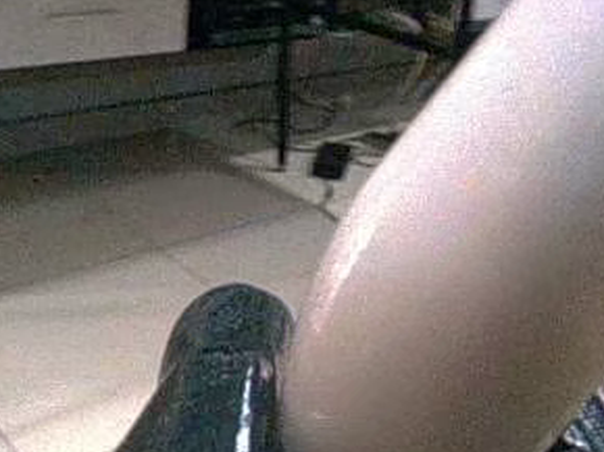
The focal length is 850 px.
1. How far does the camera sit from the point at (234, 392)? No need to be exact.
7 cm
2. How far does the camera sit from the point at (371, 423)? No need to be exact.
6 cm
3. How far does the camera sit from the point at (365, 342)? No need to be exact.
6 cm
